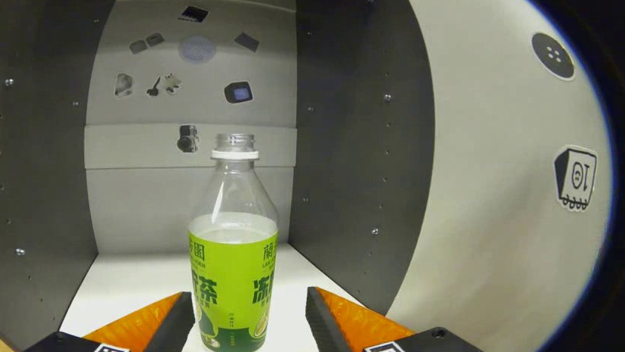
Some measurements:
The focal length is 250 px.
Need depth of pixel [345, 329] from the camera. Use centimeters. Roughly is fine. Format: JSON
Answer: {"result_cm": 9}
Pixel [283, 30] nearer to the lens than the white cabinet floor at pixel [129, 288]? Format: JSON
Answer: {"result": false}
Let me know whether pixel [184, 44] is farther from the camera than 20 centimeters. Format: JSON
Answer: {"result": true}
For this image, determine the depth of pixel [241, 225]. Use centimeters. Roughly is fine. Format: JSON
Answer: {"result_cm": 14}
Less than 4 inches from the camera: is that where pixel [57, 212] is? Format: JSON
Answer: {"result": false}
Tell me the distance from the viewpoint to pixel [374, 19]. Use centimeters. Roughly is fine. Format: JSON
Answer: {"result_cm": 23}
